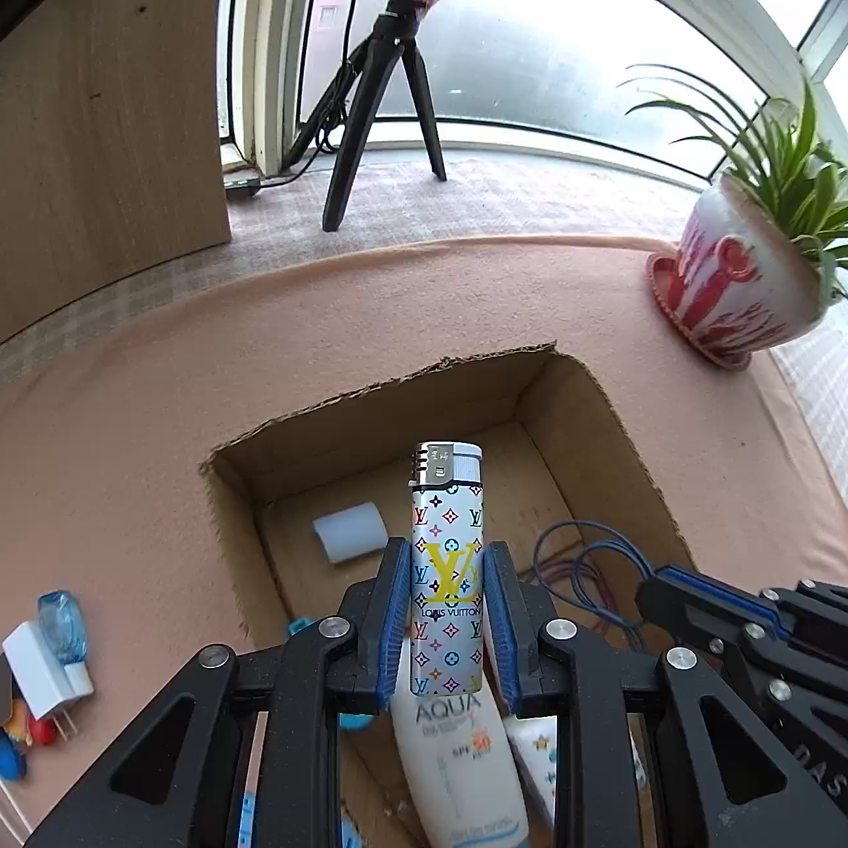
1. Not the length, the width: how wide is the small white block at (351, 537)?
Approx. 1.3 inches
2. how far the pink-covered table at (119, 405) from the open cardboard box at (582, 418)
Approx. 11.0 inches
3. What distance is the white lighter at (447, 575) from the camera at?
Approx. 4.5 inches
